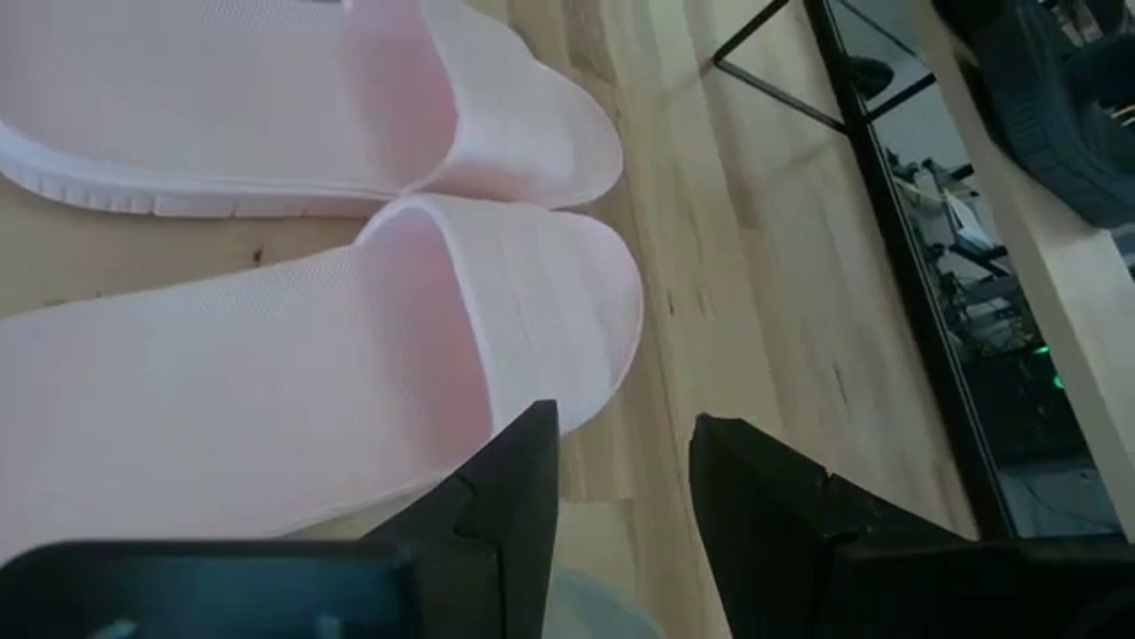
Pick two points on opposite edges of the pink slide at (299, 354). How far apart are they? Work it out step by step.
Physical size: about 8.3 cm
Edges: (273, 266), (348, 512)
Size in the image = sqrt((348 - 273)^2 + (512 - 266)^2) = 257 px
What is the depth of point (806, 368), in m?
0.396
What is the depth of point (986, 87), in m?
0.308
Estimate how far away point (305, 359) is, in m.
0.185
